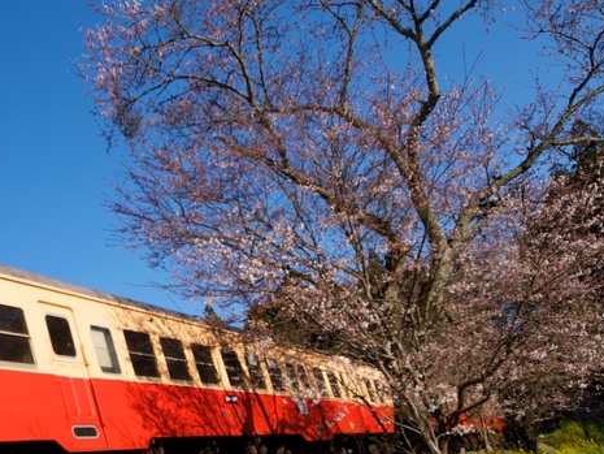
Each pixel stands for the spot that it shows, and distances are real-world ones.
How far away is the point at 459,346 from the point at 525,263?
1.67 meters

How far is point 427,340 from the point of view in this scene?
9630 millimetres

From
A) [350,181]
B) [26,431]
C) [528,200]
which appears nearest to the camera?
[26,431]

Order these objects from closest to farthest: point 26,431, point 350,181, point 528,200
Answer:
point 26,431 → point 350,181 → point 528,200

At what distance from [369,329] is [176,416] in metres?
3.09

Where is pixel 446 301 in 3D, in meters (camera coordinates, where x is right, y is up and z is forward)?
(1.77, -0.93, 11.57)

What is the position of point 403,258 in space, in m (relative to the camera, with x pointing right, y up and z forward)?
(1.08, -0.35, 10.04)

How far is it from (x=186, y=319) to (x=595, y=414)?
27509 millimetres

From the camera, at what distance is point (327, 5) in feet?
40.4

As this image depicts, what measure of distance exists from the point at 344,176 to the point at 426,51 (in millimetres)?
2769

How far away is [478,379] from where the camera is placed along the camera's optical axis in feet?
26.9

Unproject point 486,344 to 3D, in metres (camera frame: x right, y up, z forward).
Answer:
(2.16, -1.40, 11.05)

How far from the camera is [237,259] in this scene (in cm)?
1039

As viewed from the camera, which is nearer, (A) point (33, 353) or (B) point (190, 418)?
(A) point (33, 353)

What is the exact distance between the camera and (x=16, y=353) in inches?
331

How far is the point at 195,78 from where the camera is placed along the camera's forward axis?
12.2 metres

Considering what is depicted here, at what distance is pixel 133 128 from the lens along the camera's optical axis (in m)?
12.6

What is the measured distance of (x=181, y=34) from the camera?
11951 millimetres

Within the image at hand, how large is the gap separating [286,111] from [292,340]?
2.89 metres

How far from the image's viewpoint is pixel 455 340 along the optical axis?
10916 mm

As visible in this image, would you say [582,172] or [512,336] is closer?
[512,336]

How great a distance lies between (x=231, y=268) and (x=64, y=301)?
6.69 feet

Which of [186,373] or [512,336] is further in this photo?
[186,373]
